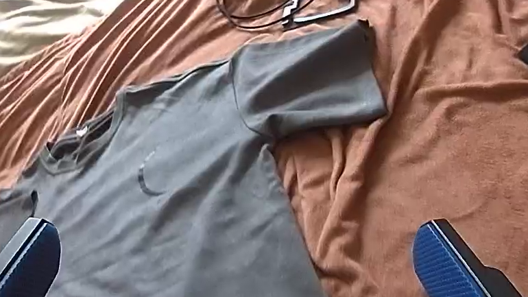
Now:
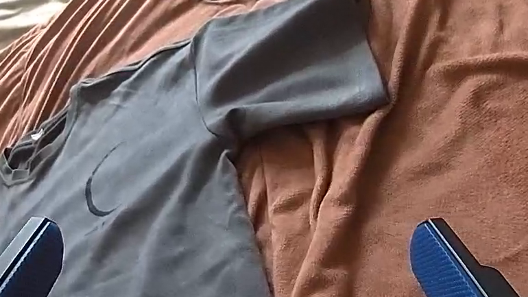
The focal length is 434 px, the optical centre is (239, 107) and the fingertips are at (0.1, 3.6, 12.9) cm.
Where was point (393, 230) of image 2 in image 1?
[389, 197]
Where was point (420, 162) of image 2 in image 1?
[407, 154]
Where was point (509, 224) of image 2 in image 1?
[466, 194]
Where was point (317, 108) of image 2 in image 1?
[335, 116]
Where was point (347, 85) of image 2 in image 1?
[357, 101]
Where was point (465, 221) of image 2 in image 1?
[437, 192]
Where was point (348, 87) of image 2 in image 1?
[357, 102]
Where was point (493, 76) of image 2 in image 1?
[461, 98]
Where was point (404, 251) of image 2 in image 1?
[395, 210]
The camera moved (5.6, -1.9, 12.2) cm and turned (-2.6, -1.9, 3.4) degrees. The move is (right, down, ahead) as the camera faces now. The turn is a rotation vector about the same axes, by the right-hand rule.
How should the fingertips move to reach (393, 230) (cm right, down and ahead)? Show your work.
Match in image 1: (389, 197)
Lens distortion: significant, but it mostly cancels in the depth
Without the rotation = (389, 197) rotated by (2.6, 1.9, -3.4) degrees = (409, 168)
Disparity in y = 168 - 230 = -62 px
Pixels from centre = 168 - 107 = 61 px
Depth = (focal length * move down - pixels from centre * move ahead) / disparity = (434 * (-1.9) - 61 * 12.2) / (-62) = (-824.6 - 744.2) / (-62) = -1568.8 / (-62) = 25.3 cm
Right of the camera ~ 9.7 cm
Down from the camera ~ 7.7 cm
From the fingertips = (right, down, depth) - fingertips = (9.7, 7.7, 25.3) - (0.1, 3.6, 12.9) = (9.6, 4.1, 12.4) cm
Would the fingertips close on that exact spot? no
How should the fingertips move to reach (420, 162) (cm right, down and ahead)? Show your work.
Match in image 1: (407, 154)
Lens distortion: significant, but it mostly cancels in the depth
Without the rotation = (407, 154) rotated by (2.6, 1.9, -3.4) degrees = (425, 124)
Disparity in y = 124 - 162 = -38 px
Pixels from centre = 124 - 107 = 17 px
Depth = (focal length * move down - pixels from centre * move ahead) / disparity = (434 * (-1.9) - 17 * 12.2) / (-38) = (-824.6 - 207.4) / (-38) = -1032 / (-38) = 27.2 cm
Right of the camera ~ 12.1 cm
Down from the camera ~ 3.7 cm
From the fingertips = (right, down, depth) - fingertips = (12.1, 3.7, 27.2) - (0.1, 3.6, 12.9) = (12.0, 0.1, 14.3) cm
Would the fingertips close on that exact spot? no
